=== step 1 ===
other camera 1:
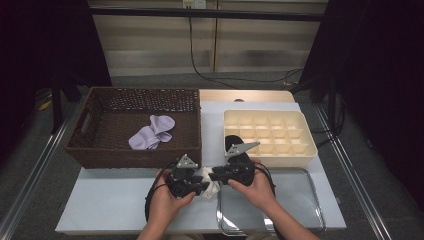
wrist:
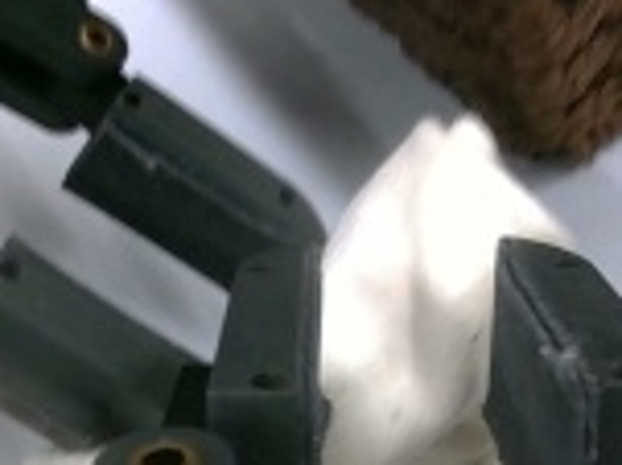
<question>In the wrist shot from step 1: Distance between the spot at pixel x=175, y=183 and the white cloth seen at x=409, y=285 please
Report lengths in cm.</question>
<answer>5.3 cm</answer>
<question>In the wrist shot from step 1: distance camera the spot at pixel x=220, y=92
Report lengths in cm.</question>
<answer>20.5 cm</answer>
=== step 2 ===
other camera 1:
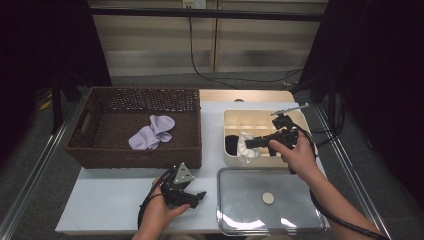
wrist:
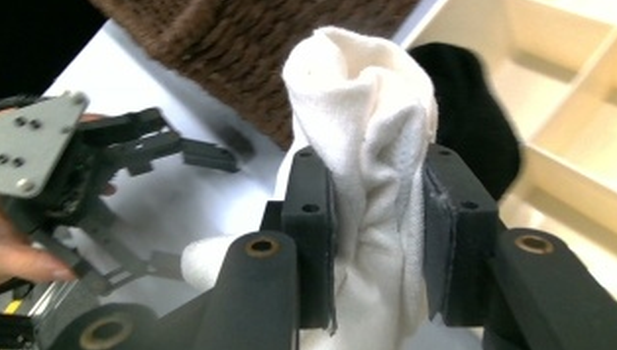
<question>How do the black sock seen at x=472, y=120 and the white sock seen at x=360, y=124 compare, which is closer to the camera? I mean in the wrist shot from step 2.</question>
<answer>the white sock</answer>
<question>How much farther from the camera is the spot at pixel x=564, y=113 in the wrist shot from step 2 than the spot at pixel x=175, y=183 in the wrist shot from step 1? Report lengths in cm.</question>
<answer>3.9 cm</answer>
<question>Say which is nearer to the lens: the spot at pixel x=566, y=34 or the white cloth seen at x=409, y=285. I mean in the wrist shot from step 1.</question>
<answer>the white cloth seen at x=409, y=285</answer>
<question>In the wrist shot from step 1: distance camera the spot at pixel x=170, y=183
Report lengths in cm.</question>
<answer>13.5 cm</answer>
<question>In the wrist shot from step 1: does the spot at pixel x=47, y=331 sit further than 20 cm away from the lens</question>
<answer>no</answer>
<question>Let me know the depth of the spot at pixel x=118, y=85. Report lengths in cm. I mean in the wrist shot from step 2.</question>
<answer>45.1 cm</answer>
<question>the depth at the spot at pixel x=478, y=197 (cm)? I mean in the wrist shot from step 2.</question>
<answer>7.5 cm</answer>
